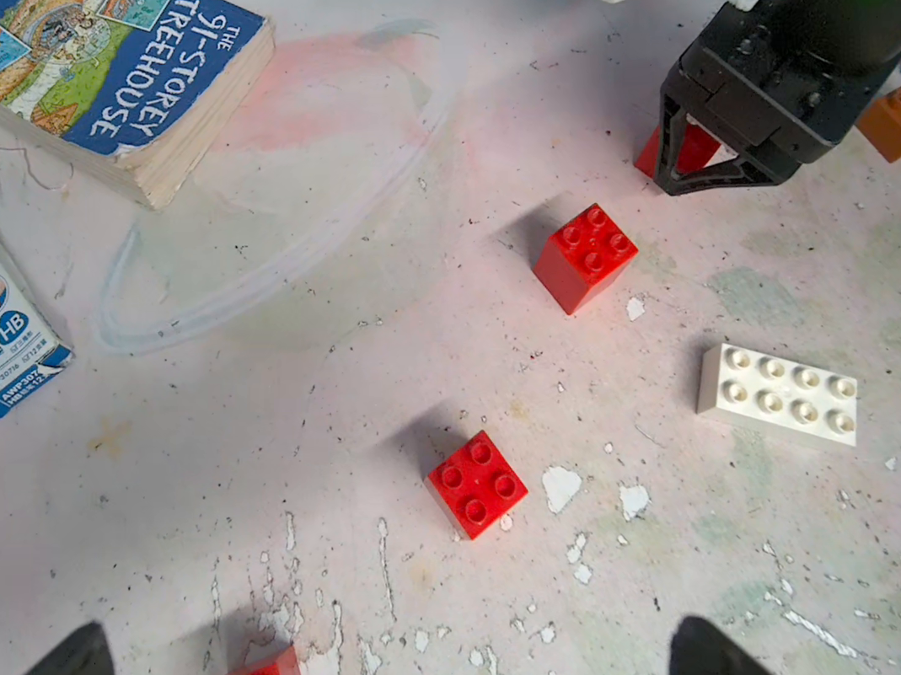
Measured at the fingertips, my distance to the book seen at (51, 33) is 37.8cm.
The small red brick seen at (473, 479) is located 15.4cm from the end effector's fingertips.
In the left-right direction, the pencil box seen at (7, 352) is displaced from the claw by 19.9cm left.
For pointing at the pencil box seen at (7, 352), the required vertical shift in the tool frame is down.
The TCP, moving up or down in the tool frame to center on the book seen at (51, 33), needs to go 7.1cm up.
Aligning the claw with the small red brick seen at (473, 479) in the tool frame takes 3.5cm right and 8.4cm down.
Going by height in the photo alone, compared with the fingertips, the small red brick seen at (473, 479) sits higher.
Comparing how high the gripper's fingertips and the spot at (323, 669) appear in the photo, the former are higher.
